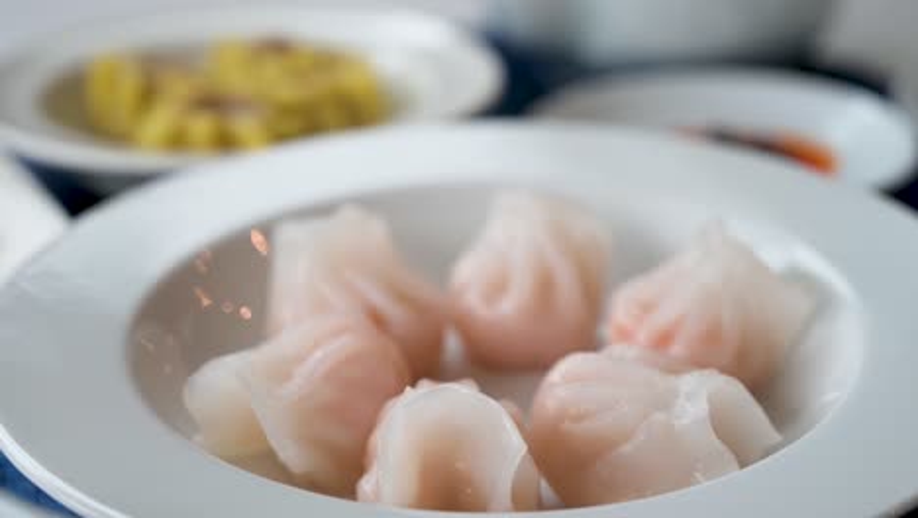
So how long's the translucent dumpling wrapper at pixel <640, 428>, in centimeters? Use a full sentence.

The physical length of the translucent dumpling wrapper at pixel <640, 428> comes to roughly 5.2 centimeters.

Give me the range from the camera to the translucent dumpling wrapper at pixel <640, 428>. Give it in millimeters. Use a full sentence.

The camera is separated from the translucent dumpling wrapper at pixel <640, 428> by 436 millimeters.

